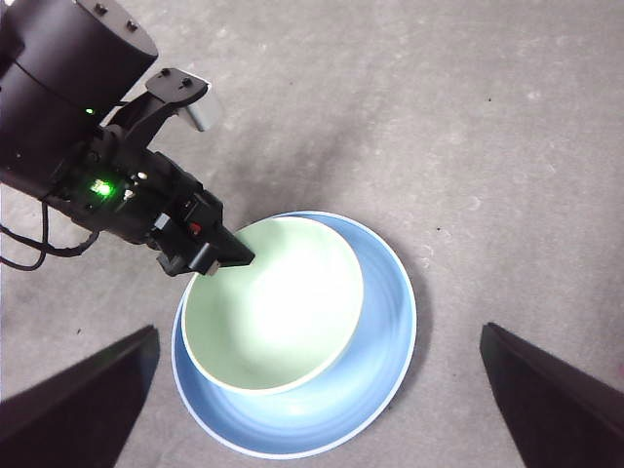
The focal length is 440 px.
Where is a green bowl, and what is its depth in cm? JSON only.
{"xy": [267, 324], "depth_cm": 36.1}
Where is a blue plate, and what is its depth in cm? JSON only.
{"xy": [304, 421], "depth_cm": 32.9}
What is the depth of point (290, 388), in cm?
29.1
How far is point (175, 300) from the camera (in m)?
0.411
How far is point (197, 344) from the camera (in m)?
0.331
